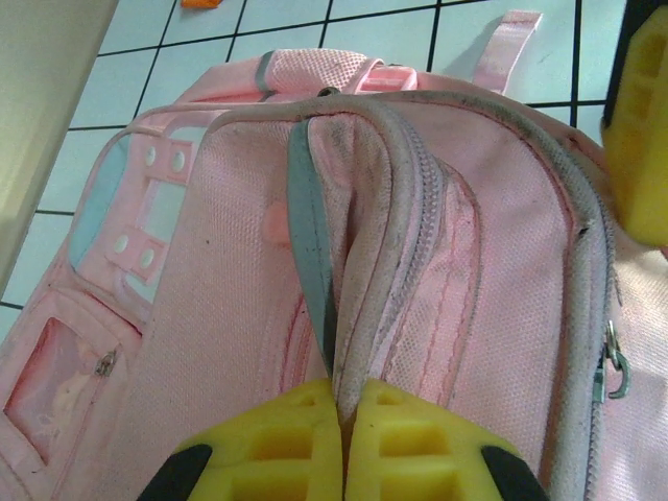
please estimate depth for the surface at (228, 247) 14.6 cm
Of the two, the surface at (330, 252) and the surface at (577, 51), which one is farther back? The surface at (577, 51)
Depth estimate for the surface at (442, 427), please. 7.0 cm
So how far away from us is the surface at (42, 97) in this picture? 46.5 cm
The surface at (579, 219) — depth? 9.5 cm
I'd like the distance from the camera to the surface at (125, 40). 47.5 cm
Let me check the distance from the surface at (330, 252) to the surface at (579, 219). 5.8 cm
